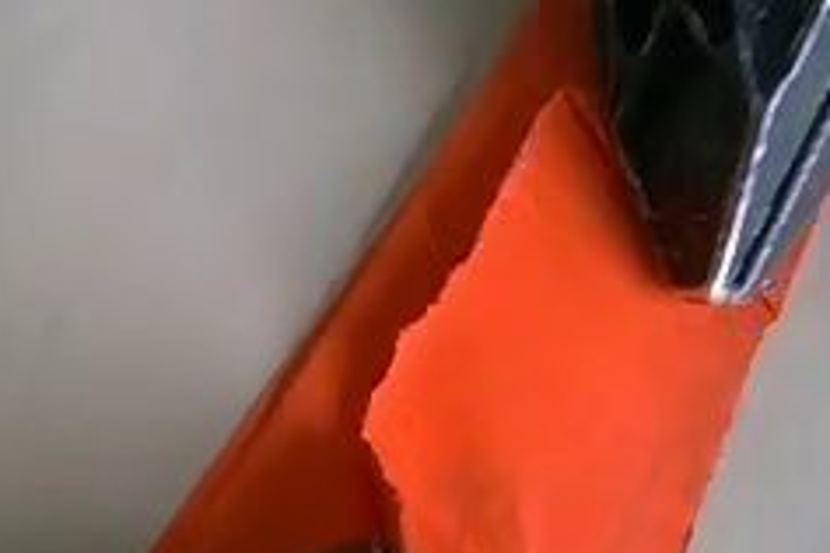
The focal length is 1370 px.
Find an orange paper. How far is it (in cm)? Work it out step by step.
Position in the image: (544, 421)
Edge pixels: (339, 299), (685, 543)
Size in the image = √((685 - 339)² + (543 - 299)²) = 423 px
Real size ≈ 3.9 cm
Depth = focal length · real size / size in the image = 1370 · 3.9 / 423 = 12.6 cm
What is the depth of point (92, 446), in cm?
11.9
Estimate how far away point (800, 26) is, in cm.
12.5
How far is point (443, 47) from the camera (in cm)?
15.3
